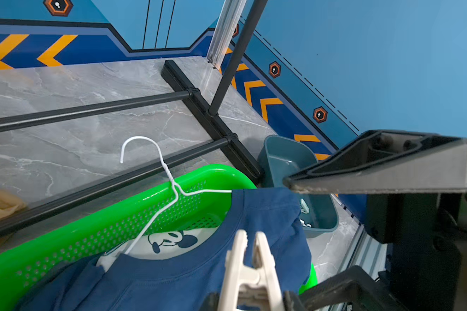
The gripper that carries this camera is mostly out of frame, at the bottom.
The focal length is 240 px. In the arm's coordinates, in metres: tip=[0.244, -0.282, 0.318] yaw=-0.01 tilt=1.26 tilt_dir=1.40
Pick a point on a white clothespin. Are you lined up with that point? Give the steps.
White clothespin: pixel (247, 284)
Where the gripper would land if lowered straight down: (253, 304)
Gap right in the image ≈ -0.005 m
Gap up in the image ≈ 0.004 m
Image right, in the arm's axes = (cos(yaw), sin(yaw)) = (cos(-0.01), sin(-0.01)) = (1.000, -0.010)
Image up, in the arm's axes = (-sin(yaw), cos(yaw)) = (0.010, 1.000)
Move = gap right * image right + gap up * image up = -0.005 * (1.000, -0.010) + 0.004 * (0.010, 1.000) = (-0.005, 0.004) m
New position = tip + move = (0.244, -0.282) + (-0.005, 0.004) = (0.239, -0.278) m
Length of the move = sqrt((-0.005)^2 + 0.004^2) = 0.006 m
Lined up (within 0.02 m)? 0.006 < 0.02, so yes
